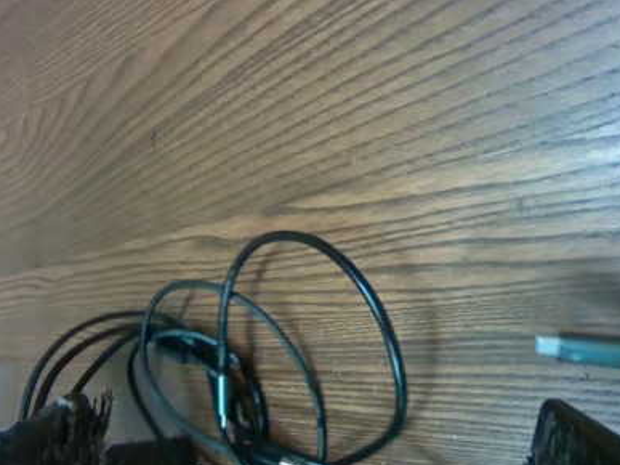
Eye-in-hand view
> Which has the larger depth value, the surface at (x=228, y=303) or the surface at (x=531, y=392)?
Comparing how far the surface at (x=228, y=303) and the surface at (x=531, y=392) are from the camera, the farther is the surface at (x=228, y=303).
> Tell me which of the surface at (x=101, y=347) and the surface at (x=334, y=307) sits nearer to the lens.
Between the surface at (x=334, y=307) and the surface at (x=101, y=347), the nearer to the camera turns out to be the surface at (x=334, y=307).
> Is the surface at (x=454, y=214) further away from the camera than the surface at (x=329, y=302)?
No.
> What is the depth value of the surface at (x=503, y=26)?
The depth of the surface at (x=503, y=26) is 20.0 centimeters.
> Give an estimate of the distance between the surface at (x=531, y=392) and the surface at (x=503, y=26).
Measured point to point, the surface at (x=531, y=392) and the surface at (x=503, y=26) are 14.5 centimeters apart.
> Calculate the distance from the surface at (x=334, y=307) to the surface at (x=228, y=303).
A string stretched from the surface at (x=334, y=307) to the surface at (x=228, y=303) would measure 7.1 centimeters.
